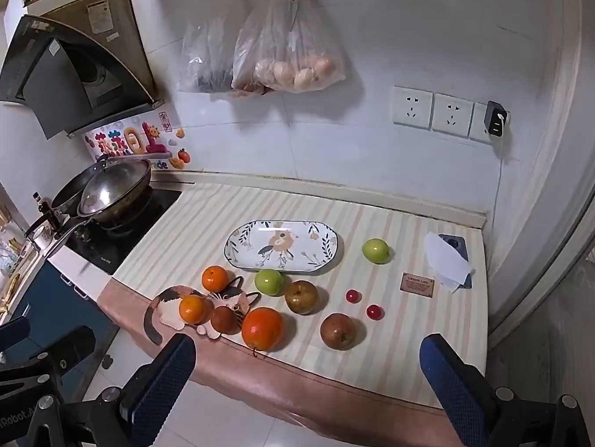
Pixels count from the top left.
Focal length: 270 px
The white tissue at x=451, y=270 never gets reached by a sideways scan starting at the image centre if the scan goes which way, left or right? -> Left.
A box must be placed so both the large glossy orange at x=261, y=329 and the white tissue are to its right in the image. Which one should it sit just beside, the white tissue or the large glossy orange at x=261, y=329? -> The large glossy orange.
